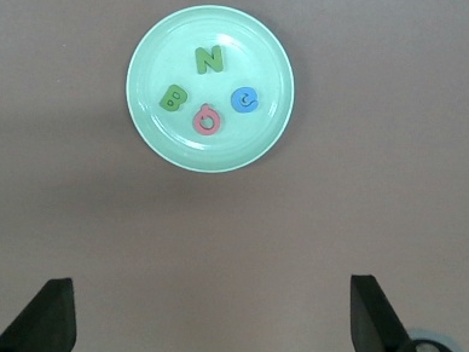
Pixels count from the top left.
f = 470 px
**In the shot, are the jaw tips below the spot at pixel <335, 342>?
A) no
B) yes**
A

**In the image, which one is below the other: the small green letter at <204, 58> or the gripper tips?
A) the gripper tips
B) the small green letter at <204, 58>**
A

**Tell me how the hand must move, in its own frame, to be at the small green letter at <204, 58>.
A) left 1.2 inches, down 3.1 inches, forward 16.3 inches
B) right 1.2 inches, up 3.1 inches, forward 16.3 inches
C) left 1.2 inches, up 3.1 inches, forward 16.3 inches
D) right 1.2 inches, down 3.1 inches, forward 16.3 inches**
C

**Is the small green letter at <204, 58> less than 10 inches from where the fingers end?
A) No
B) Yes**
A

